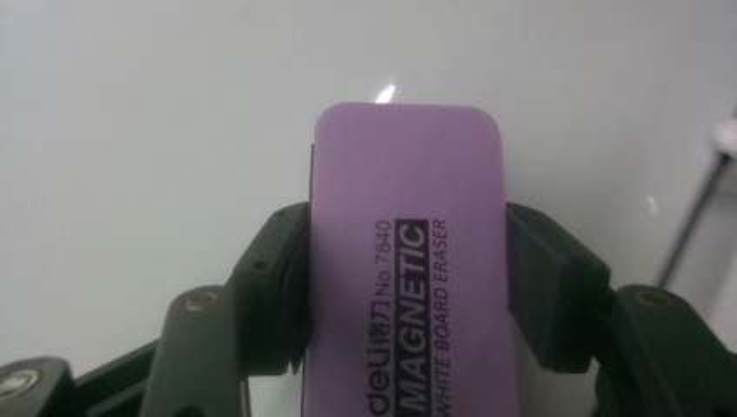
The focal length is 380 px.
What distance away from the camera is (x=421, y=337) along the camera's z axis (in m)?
0.084

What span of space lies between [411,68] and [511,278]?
83 millimetres

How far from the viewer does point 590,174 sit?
0.122 m

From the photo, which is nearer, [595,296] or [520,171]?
[595,296]

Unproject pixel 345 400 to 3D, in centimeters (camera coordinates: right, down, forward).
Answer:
(-0.5, 4.2, 8.2)

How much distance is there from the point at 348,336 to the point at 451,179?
4.3cm

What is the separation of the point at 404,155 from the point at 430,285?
0.103 ft

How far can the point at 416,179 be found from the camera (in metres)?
0.089

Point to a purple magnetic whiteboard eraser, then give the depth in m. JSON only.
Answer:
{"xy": [409, 261], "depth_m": 0.087}

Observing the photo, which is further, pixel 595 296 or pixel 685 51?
pixel 685 51

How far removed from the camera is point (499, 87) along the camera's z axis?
0.425ft

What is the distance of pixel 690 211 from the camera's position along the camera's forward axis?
0.393ft

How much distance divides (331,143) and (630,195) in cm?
9.8

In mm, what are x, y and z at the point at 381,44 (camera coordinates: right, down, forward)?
(5, -59, 135)

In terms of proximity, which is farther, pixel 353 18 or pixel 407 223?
pixel 353 18

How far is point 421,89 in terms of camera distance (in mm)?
131

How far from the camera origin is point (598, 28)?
134 millimetres

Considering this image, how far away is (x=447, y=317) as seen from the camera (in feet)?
0.277
